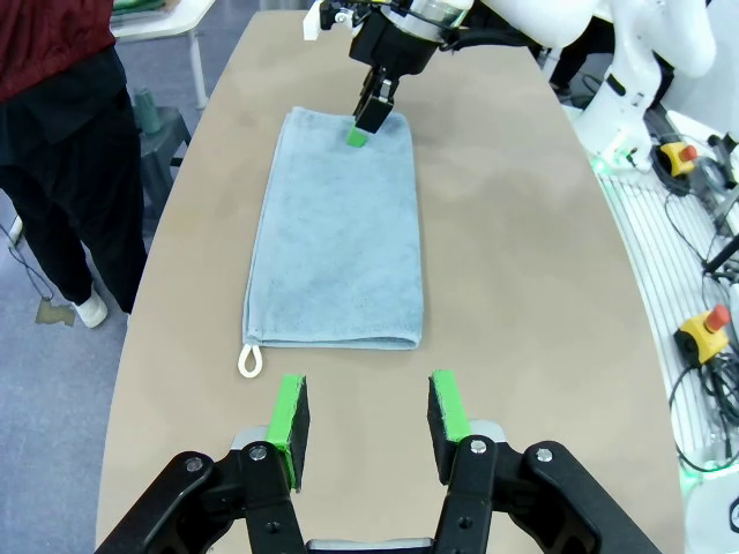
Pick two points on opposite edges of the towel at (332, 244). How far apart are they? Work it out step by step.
Actual size ≈ 17.9 cm
Edge pixels: (255, 241), (420, 249)
Size in the image = √((420 − 255)² + (249 − 241)²) = 165 px
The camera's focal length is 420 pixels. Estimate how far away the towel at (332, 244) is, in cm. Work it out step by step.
Distance = focal length × actual size / size in the image = 420 × 17.9 / 165 = 45.6 cm
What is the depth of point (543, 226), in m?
0.502
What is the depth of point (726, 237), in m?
0.768
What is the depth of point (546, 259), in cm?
47.4
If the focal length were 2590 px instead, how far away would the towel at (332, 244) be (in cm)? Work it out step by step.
Distance = focal length × actual size / size in the image = 2590 × 17.9 / 165 = 281.0 cm
